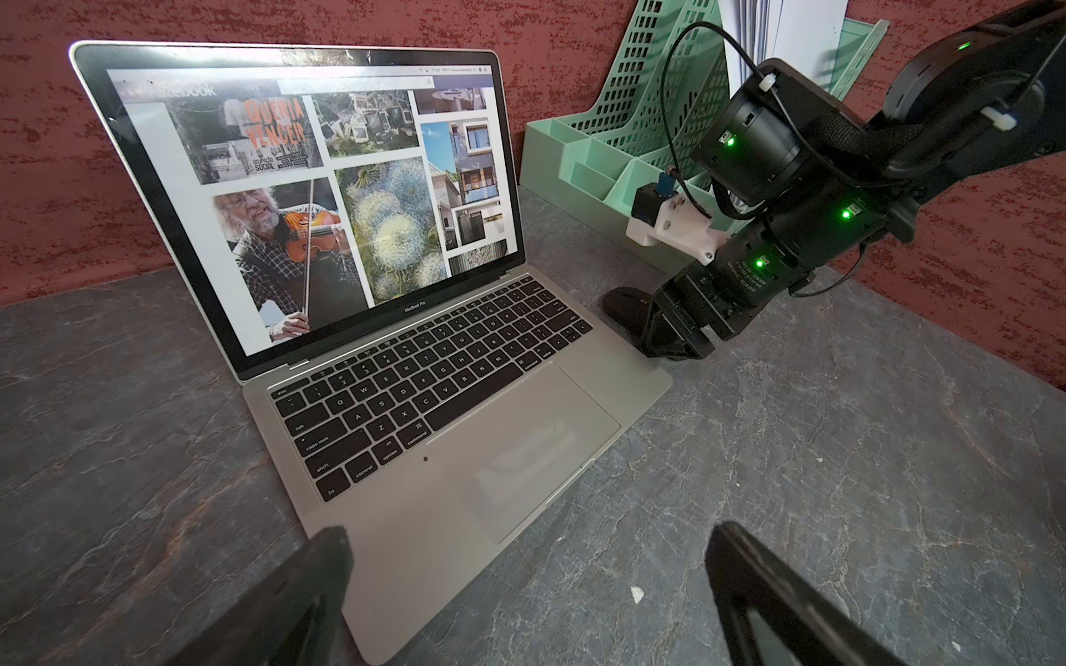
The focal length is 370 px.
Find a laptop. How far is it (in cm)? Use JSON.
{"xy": [442, 387], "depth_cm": 31.8}
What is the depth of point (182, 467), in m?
0.250
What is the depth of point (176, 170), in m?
0.239
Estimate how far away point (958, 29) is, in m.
0.456
